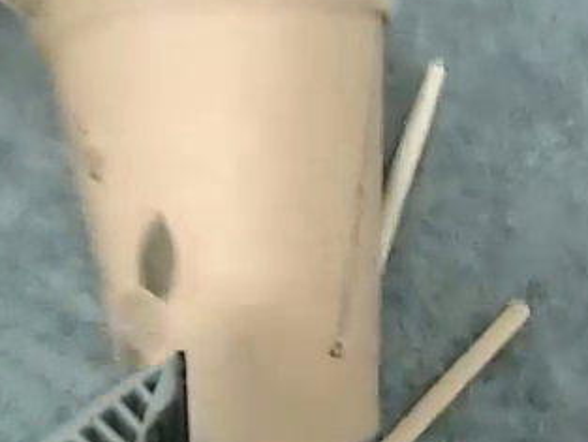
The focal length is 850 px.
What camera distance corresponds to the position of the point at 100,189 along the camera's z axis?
16.4 cm

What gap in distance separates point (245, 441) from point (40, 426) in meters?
0.064

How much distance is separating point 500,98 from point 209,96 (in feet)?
0.372

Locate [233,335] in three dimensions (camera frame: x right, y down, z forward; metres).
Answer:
(-0.011, 0.021, 0.155)

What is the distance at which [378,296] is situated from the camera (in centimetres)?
17.3

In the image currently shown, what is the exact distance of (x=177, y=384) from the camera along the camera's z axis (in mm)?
118

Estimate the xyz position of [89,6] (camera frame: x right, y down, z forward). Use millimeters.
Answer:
(-37, -38, 155)

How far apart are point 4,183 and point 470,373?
127 millimetres

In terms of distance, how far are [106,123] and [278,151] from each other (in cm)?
3.3

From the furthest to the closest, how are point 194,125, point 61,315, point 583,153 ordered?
point 583,153 → point 61,315 → point 194,125

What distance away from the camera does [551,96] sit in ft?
0.794

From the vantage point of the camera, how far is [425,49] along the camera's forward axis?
236mm

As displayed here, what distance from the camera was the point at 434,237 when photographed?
22.8 centimetres

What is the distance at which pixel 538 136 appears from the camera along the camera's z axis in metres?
0.239

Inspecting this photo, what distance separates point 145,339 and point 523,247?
0.116m

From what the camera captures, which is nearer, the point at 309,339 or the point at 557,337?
the point at 309,339

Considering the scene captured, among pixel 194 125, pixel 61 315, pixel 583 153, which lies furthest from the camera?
pixel 583 153

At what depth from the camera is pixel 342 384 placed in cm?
16.2

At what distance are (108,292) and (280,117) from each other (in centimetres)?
5.1

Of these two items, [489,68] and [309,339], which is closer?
[309,339]

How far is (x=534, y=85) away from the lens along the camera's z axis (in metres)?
0.241

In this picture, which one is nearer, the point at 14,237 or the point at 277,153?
the point at 277,153

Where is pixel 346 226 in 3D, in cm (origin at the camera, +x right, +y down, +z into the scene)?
(1.0, 0.1, 16.0)
